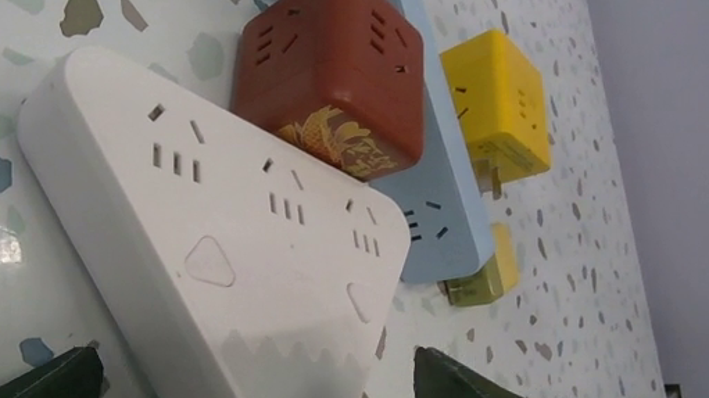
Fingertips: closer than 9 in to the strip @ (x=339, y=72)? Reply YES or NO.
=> YES.
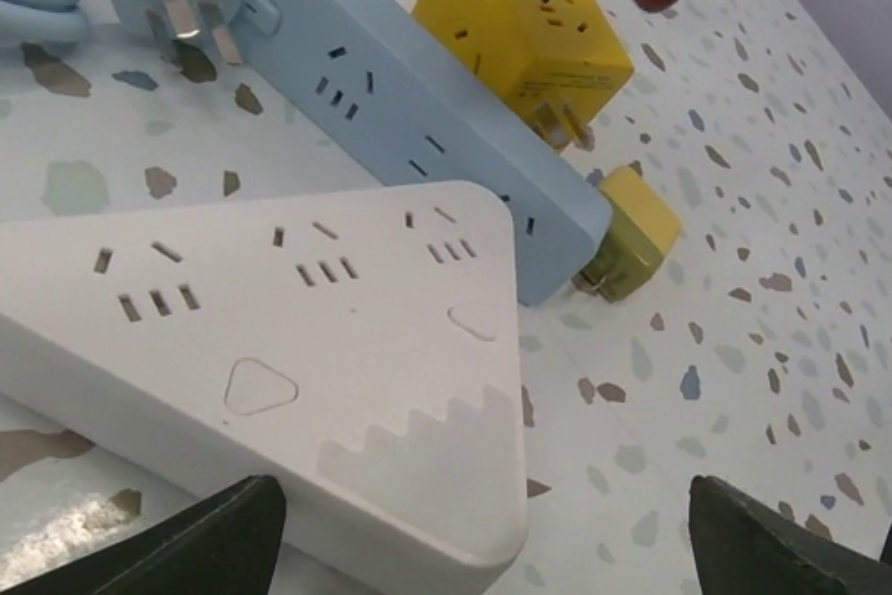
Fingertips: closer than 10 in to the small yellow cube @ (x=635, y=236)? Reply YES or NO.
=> YES.
